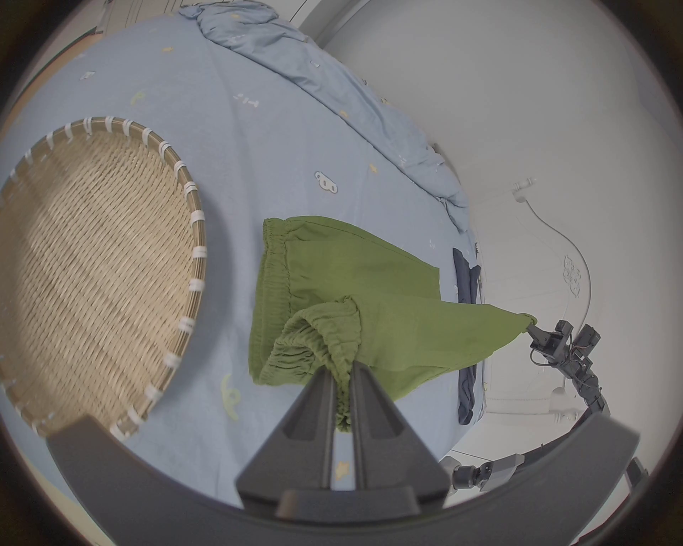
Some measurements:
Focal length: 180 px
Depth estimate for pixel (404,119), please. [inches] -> 23 inches
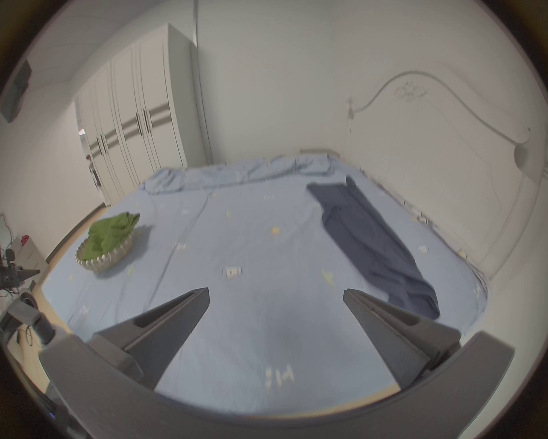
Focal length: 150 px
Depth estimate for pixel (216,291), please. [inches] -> 12 inches
